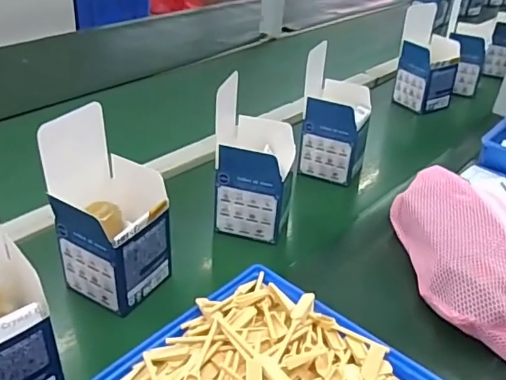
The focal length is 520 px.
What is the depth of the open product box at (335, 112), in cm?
76.7
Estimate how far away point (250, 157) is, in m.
0.593
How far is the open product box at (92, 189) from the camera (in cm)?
52.3
